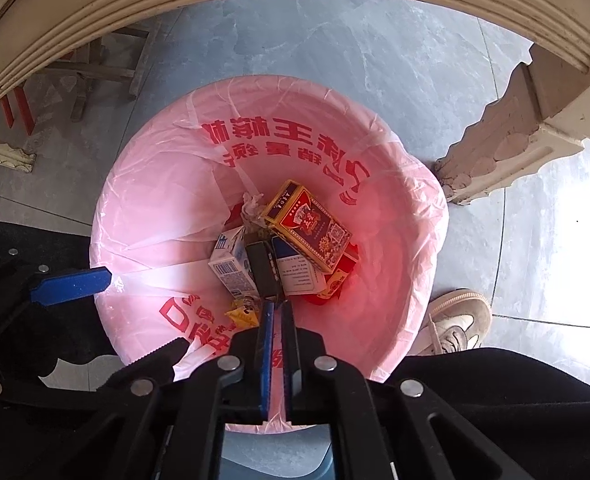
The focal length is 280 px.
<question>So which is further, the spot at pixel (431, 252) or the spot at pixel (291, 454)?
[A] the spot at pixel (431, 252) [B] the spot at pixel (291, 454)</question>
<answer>B</answer>
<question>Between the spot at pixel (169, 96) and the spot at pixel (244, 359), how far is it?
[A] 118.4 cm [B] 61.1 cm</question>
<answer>B</answer>
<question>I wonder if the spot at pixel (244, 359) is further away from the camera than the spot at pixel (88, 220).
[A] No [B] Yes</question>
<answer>A</answer>
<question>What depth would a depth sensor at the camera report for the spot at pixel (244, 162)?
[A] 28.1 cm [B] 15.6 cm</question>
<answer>A</answer>
